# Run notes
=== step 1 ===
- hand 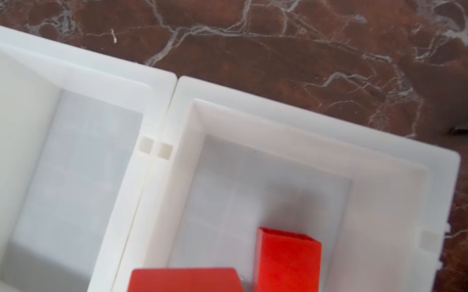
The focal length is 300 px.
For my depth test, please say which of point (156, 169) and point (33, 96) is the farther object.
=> point (33, 96)
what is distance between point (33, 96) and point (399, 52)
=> approximately 25.3cm
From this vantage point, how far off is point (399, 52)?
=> approximately 22.5cm
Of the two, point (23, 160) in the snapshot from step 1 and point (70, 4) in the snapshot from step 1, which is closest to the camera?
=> point (23, 160) in the snapshot from step 1
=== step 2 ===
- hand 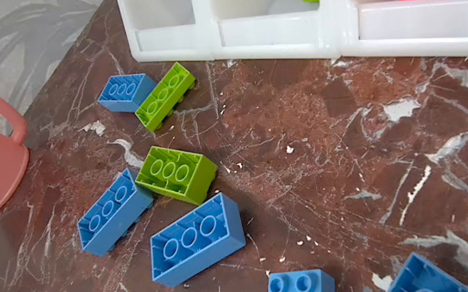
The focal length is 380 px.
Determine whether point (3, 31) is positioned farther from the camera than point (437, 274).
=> yes
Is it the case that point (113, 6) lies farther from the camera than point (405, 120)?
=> yes
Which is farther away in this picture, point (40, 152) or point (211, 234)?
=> point (40, 152)
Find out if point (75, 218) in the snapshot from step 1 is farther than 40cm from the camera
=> no
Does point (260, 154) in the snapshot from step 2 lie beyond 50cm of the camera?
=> no
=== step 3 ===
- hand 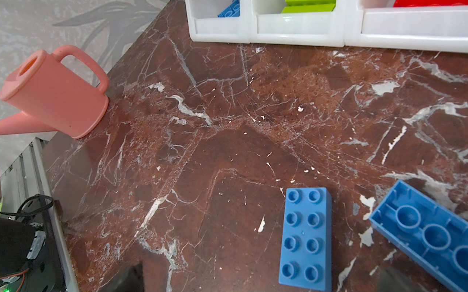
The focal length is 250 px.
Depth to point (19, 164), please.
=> approximately 57.9cm
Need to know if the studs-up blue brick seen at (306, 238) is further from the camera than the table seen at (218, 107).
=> no
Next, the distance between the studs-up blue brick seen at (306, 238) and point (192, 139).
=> approximately 18.9cm
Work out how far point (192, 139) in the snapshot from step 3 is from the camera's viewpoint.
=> approximately 31.5cm
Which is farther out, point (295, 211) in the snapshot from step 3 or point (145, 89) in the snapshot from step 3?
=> point (145, 89) in the snapshot from step 3
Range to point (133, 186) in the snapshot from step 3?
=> approximately 33.6cm
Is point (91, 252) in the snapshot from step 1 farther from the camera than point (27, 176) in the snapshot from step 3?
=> no
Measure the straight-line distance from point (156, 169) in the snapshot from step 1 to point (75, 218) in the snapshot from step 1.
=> approximately 11.5cm
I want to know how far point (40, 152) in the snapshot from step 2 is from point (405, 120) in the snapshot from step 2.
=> approximately 45.4cm
